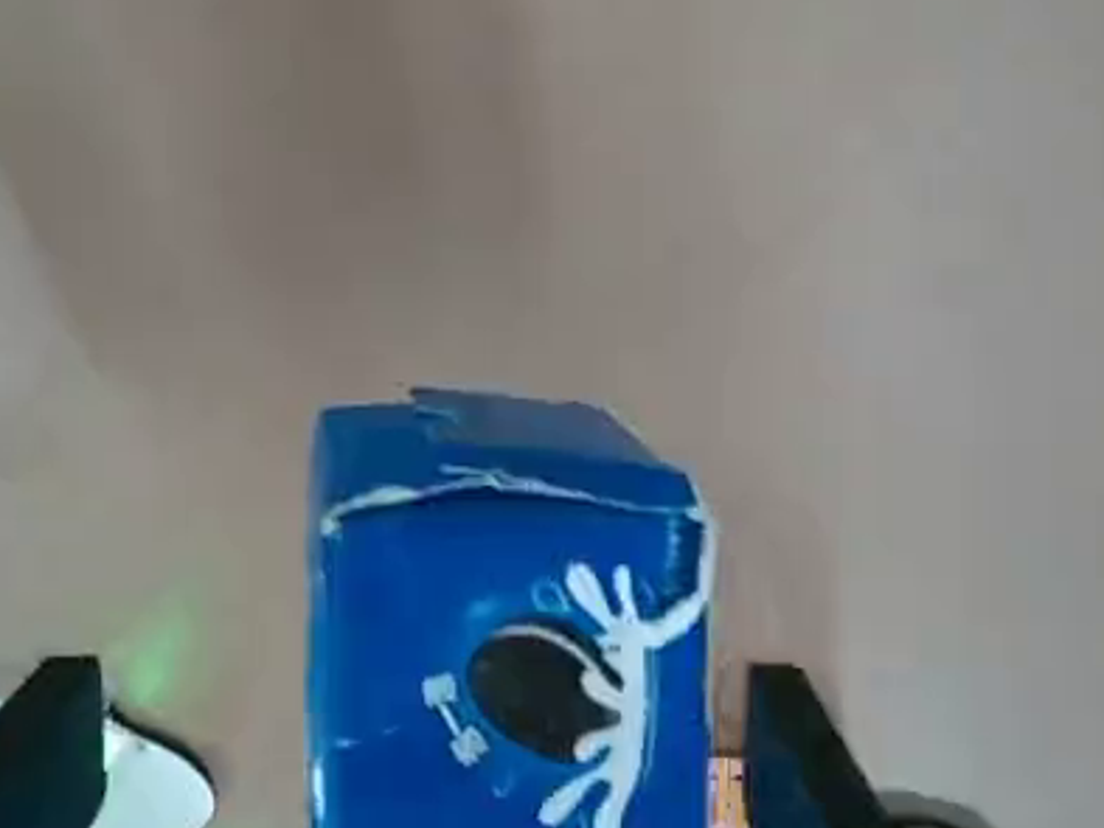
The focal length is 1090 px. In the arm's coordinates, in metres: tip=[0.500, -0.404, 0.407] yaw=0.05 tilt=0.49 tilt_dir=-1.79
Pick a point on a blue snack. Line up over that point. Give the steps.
Blue snack: pixel (507, 689)
Spot straight below the gripper: (430, 677)
Offset right in the picture ≈ 0.011 m
Offset up in the picture ≈ 0.004 m
Picture right, in the arm's axes = (cos(yaw), sin(yaw)) = (cos(0.05), sin(0.05)) = (0.999, 0.050)
Picture up, in the arm's axes = (-sin(yaw), cos(yaw)) = (-0.050, 0.999)
Move = offset right × picture right + offset up × picture up = 0.011 × (0.999, 0.050) + 0.004 × (-0.050, 0.999) = (0.011, 0.005) m
New position = tip + move = (0.500, -0.404) + (0.011, 0.005) = (0.511, -0.399) m
Distance to move = √(0.011² + 0.005²) = 0.012 m
Lined up before moving (within 0.02 m)? 0.012 < 0.02, so yes
